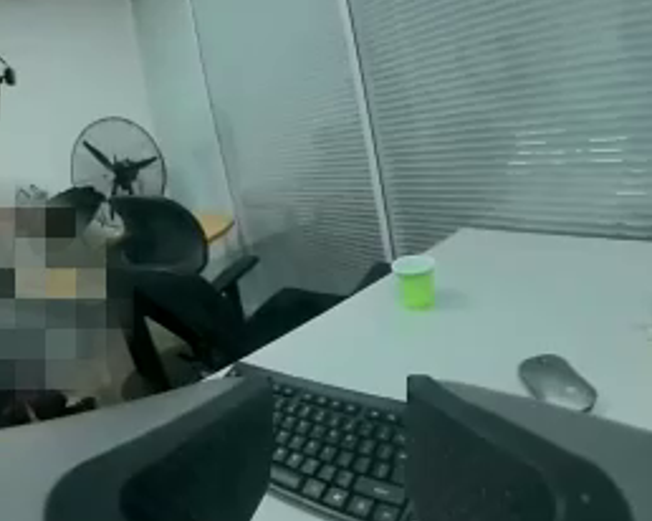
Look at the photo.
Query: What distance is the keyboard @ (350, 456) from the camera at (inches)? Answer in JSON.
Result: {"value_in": 13.6}
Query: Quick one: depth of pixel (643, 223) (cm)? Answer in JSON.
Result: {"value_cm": 61.4}
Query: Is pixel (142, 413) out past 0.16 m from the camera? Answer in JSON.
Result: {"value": false}
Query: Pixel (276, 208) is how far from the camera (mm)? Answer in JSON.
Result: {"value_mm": 1610}
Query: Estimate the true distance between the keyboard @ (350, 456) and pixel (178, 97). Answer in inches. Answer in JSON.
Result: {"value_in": 85.4}
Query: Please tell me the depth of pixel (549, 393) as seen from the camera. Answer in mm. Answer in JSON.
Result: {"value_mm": 359}
